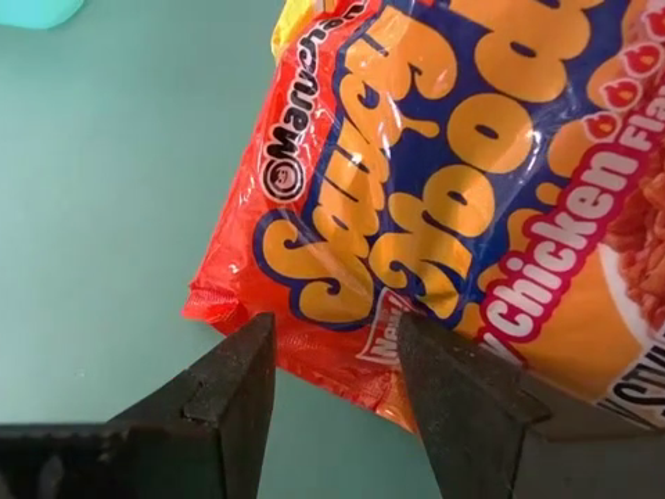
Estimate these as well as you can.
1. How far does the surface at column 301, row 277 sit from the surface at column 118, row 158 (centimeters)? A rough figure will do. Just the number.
9
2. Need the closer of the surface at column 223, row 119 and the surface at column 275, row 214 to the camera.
surface at column 275, row 214
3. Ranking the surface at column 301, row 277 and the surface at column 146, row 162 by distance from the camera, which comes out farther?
surface at column 146, row 162
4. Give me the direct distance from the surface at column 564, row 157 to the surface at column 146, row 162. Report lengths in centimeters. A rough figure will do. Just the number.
13
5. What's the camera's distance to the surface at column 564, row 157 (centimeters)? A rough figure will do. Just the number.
8
